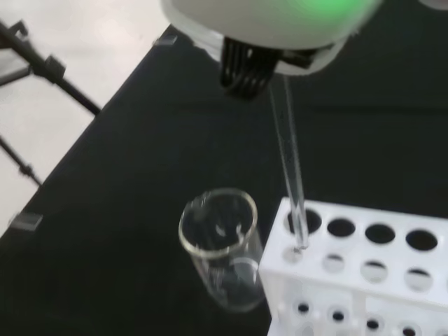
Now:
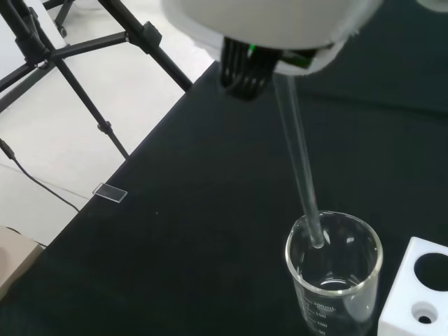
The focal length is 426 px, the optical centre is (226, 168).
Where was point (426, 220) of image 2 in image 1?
[310, 193]
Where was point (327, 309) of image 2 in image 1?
[219, 273]
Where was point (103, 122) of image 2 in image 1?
[24, 165]
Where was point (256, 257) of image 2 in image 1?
[168, 251]
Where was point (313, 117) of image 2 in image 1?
[213, 123]
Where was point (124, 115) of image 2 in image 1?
[51, 159]
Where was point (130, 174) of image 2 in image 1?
[45, 198]
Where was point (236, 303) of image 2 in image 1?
[152, 293]
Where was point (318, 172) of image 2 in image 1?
[220, 168]
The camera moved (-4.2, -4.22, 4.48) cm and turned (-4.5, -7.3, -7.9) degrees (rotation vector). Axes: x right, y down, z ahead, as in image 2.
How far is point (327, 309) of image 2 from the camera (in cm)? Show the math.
In image 1: (219, 273)
Lens distortion: small
Without the rotation = (219, 273) rotated by (4.5, 7.3, 7.9) degrees = (261, 240)
Disparity in y = 240 - 309 = -69 px
Pixels from centre = 240 - 168 = 72 px
Depth = (focal length * move down - pixels from centre * move ahead) / disparity = (426 * (-4.22) - 72 * 4.48) / (-69) = (-1797.72 - 322.56) / (-69) = -2120.28 / (-69) = 30.7 cm
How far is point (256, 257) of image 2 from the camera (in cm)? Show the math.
In image 1: (168, 251)
Lens distortion: small
Without the rotation = (168, 251) rotated by (4.5, 7.3, 7.9) degrees = (215, 211)
Disparity in y = 211 - 257 = -46 px
Pixels from centre = 211 - 168 = 43 px
Depth = (focal length * move down - pixels from centre * move ahead) / disparity = (426 * (-4.22) - 43 * 4.48) / (-46) = (-1797.72 - 192.64) / (-46) = -1990.36 / (-46) = 43.3 cm
